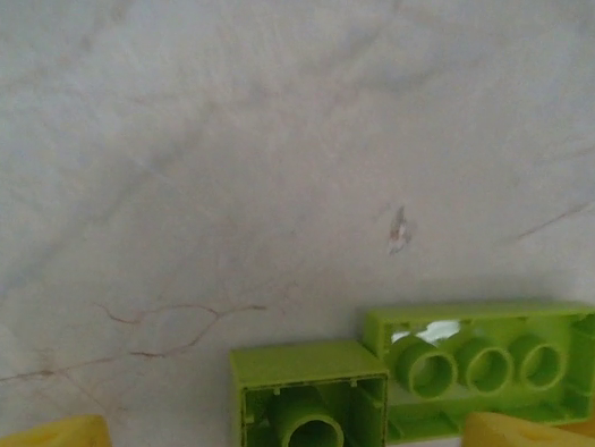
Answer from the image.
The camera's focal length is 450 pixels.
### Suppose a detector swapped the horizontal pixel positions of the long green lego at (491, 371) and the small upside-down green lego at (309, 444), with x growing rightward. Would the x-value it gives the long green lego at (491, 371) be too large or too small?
Too small.

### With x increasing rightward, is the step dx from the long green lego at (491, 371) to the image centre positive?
No.

